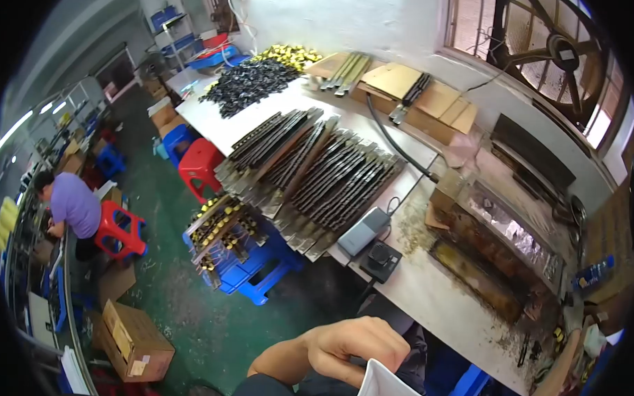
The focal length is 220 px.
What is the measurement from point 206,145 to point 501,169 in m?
1.574

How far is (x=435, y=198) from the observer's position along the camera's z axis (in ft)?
1.513

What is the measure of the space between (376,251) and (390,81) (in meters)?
0.631

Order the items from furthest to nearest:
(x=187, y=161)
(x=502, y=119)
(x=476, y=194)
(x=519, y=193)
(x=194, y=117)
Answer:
(x=187, y=161), (x=194, y=117), (x=502, y=119), (x=519, y=193), (x=476, y=194)

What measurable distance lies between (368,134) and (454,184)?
0.341 m

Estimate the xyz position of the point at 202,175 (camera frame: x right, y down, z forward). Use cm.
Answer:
(-72.8, -14.7, 122.7)

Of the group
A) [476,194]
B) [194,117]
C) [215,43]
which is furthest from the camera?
[215,43]

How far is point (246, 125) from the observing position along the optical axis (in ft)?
2.496

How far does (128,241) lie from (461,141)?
2357 mm

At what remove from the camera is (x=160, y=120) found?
1858 mm

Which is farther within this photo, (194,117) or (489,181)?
(194,117)

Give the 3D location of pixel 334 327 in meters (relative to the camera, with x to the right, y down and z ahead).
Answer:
(0.018, 0.133, 0.191)

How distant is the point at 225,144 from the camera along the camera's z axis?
2.317 feet

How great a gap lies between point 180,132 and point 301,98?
4.375ft

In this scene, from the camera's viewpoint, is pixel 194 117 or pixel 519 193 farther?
pixel 194 117

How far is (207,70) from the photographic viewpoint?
1404 mm

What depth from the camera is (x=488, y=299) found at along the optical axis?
355 mm

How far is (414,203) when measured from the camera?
536mm

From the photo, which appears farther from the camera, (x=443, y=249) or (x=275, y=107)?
(x=275, y=107)

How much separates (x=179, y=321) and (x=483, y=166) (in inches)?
72.43

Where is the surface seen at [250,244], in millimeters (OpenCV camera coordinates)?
(-266, 186, 810)

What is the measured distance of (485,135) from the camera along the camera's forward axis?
0.638m

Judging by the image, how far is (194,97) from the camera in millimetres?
1214
